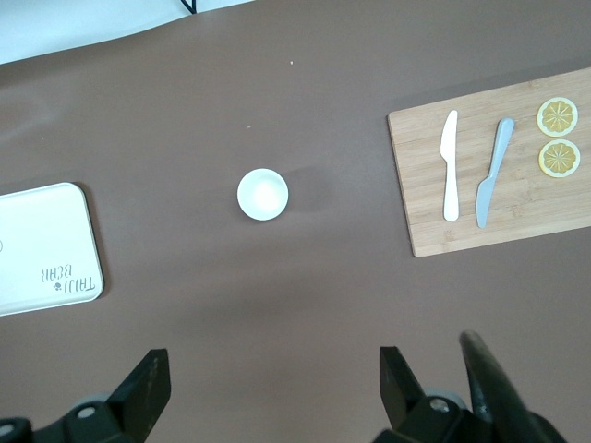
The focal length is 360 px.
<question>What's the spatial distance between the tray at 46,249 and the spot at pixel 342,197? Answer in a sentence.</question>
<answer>Measured in 3D, the distance from the tray at 46,249 to the spot at pixel 342,197 is 55.1 cm.</answer>
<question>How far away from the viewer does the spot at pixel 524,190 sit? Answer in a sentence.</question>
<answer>The spot at pixel 524,190 lies at roughly 55.6 cm from the camera.</answer>
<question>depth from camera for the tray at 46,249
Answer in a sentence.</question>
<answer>The camera is separated from the tray at 46,249 by 65.8 cm.</answer>
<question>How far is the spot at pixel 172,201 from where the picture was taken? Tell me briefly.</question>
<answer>The depth of the spot at pixel 172,201 is 63.0 cm.</answer>
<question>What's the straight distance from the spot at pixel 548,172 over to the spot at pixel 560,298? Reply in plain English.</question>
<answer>Straight-line distance, the spot at pixel 548,172 to the spot at pixel 560,298: 20.7 cm.</answer>
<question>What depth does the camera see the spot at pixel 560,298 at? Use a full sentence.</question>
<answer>The camera's distance to the spot at pixel 560,298 comes out to 57.4 cm.</answer>
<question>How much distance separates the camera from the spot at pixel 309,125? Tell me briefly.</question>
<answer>The depth of the spot at pixel 309,125 is 59.6 cm.</answer>
